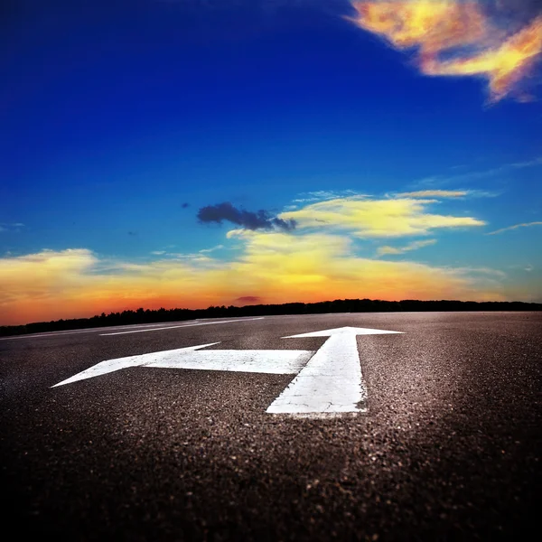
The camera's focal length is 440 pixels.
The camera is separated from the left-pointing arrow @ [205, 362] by 163.2 cm.
